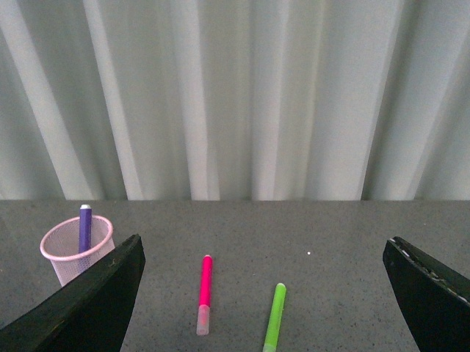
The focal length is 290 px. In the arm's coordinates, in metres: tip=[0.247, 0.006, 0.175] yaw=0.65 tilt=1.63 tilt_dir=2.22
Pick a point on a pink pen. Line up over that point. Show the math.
Pink pen: pixel (206, 275)
Where the gripper would land: below the image
Offset right in the image ≈ -0.059 m
Offset up in the image ≈ 0.250 m
Image right, in the arm's axes = (cos(yaw), sin(yaw)) = (cos(0.65), sin(0.65)) = (0.796, 0.605)
Image up, in the arm's axes = (-sin(yaw), cos(yaw)) = (-0.605, 0.796)
Move = offset right * image right + offset up * image up = -0.059 * (0.796, 0.605) + 0.250 * (-0.605, 0.796) = (-0.198, 0.163) m
Goal = tip + move = (0.247, 0.006) + (-0.198, 0.163) = (0.049, 0.169) m
Length of the move = sqrt((-0.198)^2 + 0.163^2) = 0.256 m
Lined up before the move (within 0.02 m)? 0.256 >= 0.02, so no
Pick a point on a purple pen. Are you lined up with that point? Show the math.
Purple pen: pixel (85, 209)
Where the gripper would land: below the image
Offset right in the image ≈ -0.229 m
Offset up in the image ≈ 0.275 m
Image right, in the arm's axes = (cos(yaw), sin(yaw)) = (cos(0.65), sin(0.65)) = (0.796, 0.605)
Image up, in the arm's axes = (-sin(yaw), cos(yaw)) = (-0.605, 0.796)
Move = offset right * image right + offset up * image up = -0.229 * (0.796, 0.605) + 0.275 * (-0.605, 0.796) = (-0.349, 0.080) m
Goal = tip + move = (0.247, 0.006) + (-0.349, 0.080) = (-0.102, 0.086) m
Length of the move = sqrt((-0.349)^2 + 0.080^2) = 0.358 m
Lined up (within 0.02 m)? 0.358 >= 0.02, so no
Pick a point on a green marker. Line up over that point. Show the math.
Green marker: pixel (281, 296)
Where the gripper would land: below the image
Offset right in the image ≈ 0.050 m
Offset up in the image ≈ 0.212 m
Image right, in the arm's axes = (cos(yaw), sin(yaw)) = (cos(0.65), sin(0.65)) = (0.796, 0.605)
Image up, in the arm's axes = (-sin(yaw), cos(yaw)) = (-0.605, 0.796)
Move = offset right * image right + offset up * image up = 0.050 * (0.796, 0.605) + 0.212 * (-0.605, 0.796) = (-0.088, 0.199) m
Goal = tip + move = (0.247, 0.006) + (-0.088, 0.199) = (0.159, 0.205) m
Length of the move = sqrt((-0.088)^2 + 0.199^2) = 0.218 m
Lined up before the move (within 0.02 m)? 0.218 >= 0.02, so no
